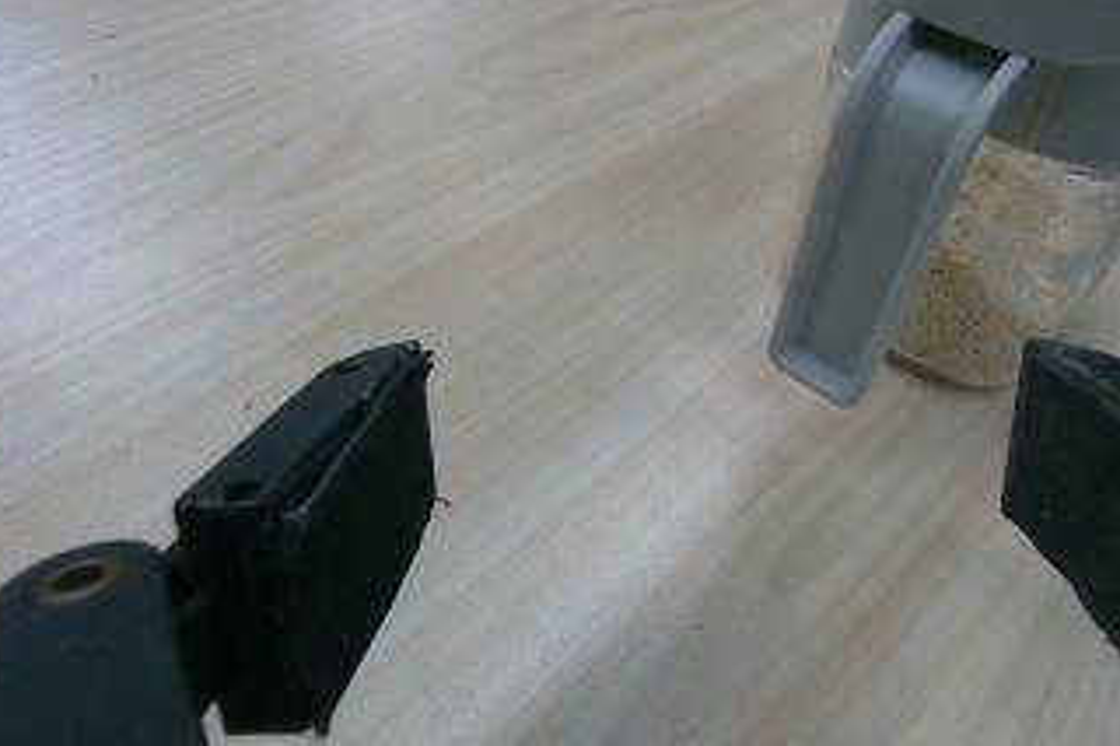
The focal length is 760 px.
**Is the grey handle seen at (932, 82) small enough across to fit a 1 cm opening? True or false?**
False

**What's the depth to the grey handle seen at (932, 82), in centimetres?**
Its depth is about 12.0 cm.

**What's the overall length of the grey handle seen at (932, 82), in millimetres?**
Roughly 69 mm at its longest.

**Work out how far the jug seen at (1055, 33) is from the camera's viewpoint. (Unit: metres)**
Close to 0.107 m.

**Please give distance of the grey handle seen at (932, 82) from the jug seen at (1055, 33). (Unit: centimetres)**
~1.8 cm

